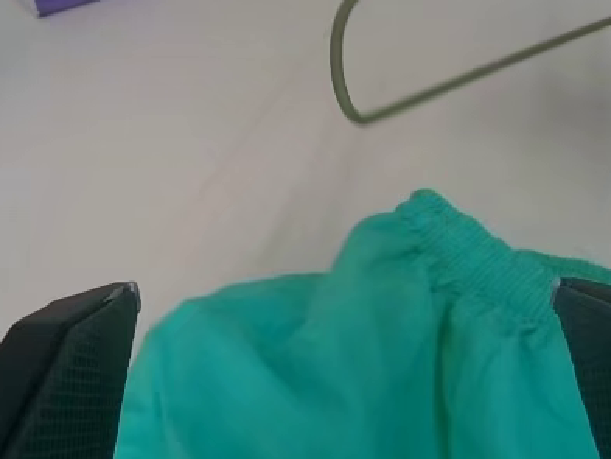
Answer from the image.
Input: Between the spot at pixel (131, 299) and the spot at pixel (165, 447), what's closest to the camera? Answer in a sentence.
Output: Of the spot at pixel (131, 299) and the spot at pixel (165, 447), the camera is closer to the spot at pixel (131, 299).
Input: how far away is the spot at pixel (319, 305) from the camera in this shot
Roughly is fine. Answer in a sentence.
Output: Judging by eye, the spot at pixel (319, 305) is 22 cm from the camera.
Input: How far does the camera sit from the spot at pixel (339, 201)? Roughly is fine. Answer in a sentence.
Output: The spot at pixel (339, 201) lies at roughly 33 cm from the camera.
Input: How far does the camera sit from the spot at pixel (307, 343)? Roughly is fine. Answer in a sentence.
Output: From the viewpoint of this photo, the spot at pixel (307, 343) is 21 cm away.
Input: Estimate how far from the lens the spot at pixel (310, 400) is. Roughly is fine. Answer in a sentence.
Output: From the lens, the spot at pixel (310, 400) is about 20 cm away.
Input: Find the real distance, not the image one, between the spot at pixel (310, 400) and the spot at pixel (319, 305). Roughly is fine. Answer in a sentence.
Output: A straight line from the spot at pixel (310, 400) to the spot at pixel (319, 305) would be 4 cm long.
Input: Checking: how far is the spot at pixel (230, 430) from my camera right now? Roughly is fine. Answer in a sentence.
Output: The scene depth at the spot at pixel (230, 430) is 19 cm.
